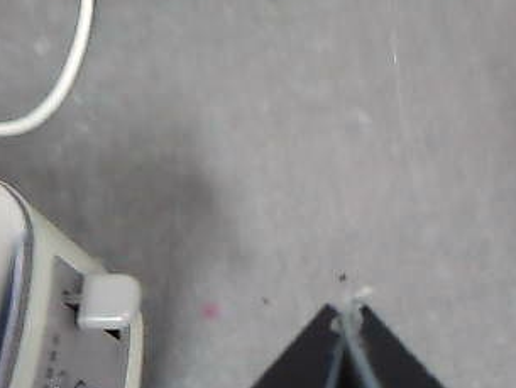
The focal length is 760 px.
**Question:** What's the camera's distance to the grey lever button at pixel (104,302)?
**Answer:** Roughly 0.367 m from the viewpoint.

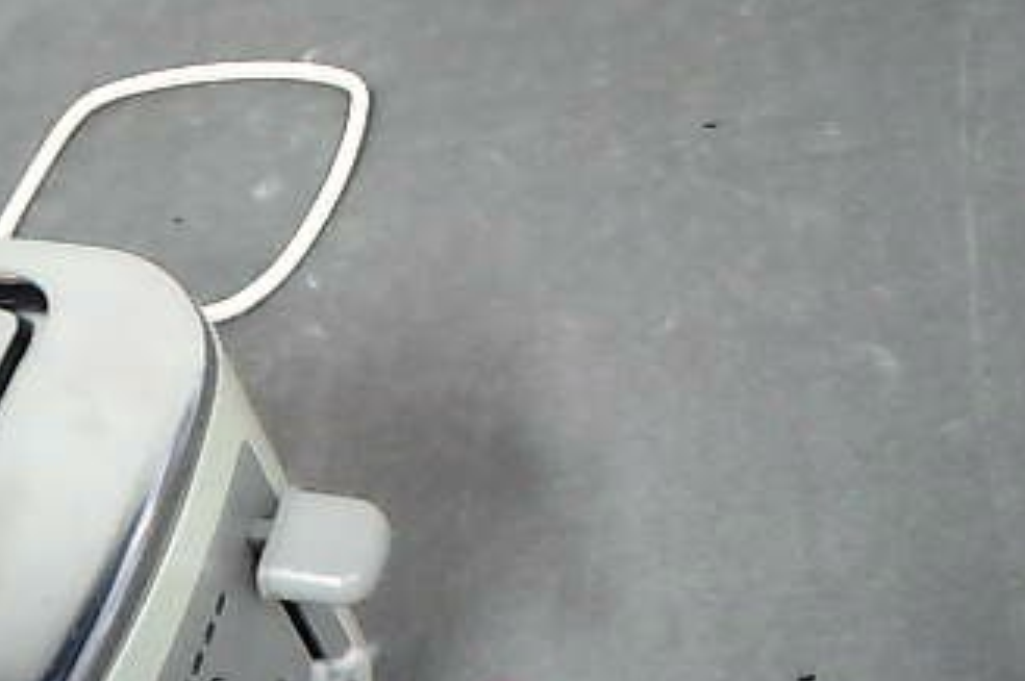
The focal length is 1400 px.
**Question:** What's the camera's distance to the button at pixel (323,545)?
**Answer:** Roughly 0.324 m from the viewpoint.

